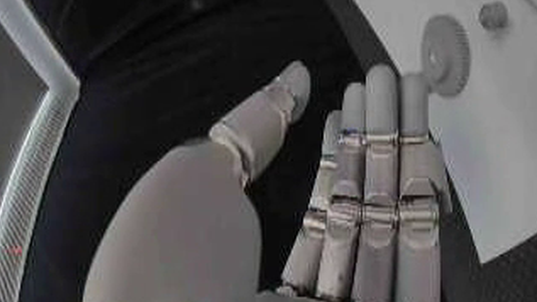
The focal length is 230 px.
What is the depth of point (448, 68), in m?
0.158
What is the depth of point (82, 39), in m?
1.263
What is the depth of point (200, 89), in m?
1.021
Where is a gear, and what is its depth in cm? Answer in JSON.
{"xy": [448, 53], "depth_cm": 15.4}
